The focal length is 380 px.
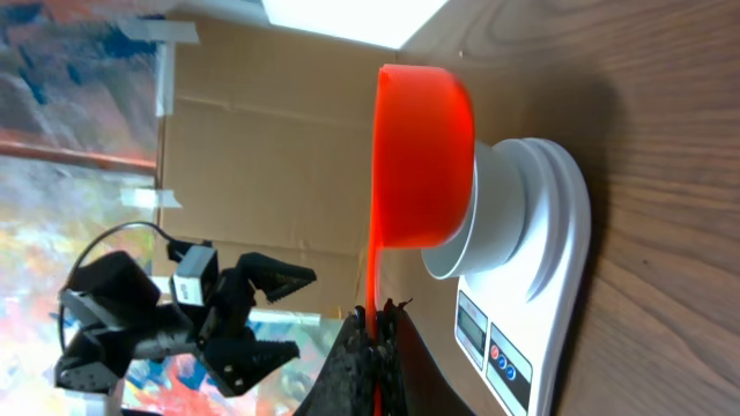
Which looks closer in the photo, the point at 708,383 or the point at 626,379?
the point at 708,383

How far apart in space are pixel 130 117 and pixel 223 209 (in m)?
0.345

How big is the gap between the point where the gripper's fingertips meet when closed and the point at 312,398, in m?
0.035

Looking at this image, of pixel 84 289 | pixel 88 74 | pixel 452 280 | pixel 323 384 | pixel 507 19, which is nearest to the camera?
pixel 323 384

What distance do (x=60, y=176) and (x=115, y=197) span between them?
14.9cm

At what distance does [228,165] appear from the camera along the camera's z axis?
3.438 feet

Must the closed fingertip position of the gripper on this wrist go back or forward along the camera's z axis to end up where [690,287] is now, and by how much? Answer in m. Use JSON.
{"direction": "forward", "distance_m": 0.094}

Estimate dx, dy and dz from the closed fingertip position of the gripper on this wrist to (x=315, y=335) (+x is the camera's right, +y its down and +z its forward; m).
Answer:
(-0.162, 0.375, 1.089)

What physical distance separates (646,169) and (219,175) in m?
1.013

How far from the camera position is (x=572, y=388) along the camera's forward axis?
0.256m

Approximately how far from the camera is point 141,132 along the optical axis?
1.010m

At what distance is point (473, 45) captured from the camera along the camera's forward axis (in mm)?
506

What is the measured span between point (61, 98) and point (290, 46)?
62.1cm

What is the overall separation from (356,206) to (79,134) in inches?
30.61

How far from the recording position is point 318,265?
113.2 centimetres

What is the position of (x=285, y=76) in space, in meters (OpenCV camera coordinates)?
(-0.223, -0.354, 1.025)

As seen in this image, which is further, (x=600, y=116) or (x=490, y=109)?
(x=490, y=109)

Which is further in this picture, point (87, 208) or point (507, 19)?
point (87, 208)

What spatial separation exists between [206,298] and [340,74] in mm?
826

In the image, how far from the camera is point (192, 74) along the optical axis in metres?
0.998

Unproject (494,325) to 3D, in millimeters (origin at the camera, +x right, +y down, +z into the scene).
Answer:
(112, 104, 327)

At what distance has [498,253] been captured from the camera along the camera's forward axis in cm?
27.2

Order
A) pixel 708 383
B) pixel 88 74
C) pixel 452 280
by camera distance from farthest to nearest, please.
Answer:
pixel 88 74 > pixel 452 280 > pixel 708 383

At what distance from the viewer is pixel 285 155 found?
1062mm

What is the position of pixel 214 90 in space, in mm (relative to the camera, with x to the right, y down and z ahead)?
(-410, -312, 1010)

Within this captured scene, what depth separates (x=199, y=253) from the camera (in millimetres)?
352

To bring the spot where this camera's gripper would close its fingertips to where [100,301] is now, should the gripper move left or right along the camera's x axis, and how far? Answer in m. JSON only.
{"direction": "left", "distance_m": 0.251}
